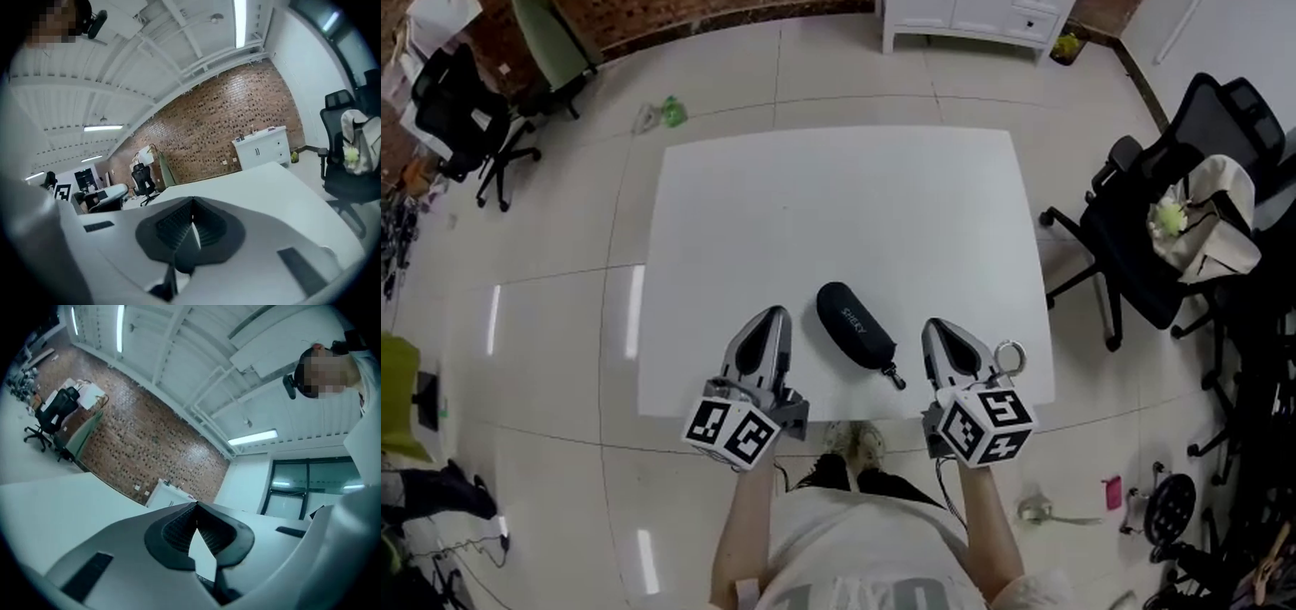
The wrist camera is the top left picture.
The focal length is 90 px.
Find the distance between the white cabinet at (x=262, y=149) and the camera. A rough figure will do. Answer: about 1.33 m
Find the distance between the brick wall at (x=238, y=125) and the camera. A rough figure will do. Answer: about 1.82 m
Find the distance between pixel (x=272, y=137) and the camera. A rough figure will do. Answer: about 1.22 m
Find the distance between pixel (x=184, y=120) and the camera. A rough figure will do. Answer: about 2.27 m
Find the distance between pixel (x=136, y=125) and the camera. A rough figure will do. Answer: about 2.95 m
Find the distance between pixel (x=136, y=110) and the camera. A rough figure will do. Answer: about 2.59 m
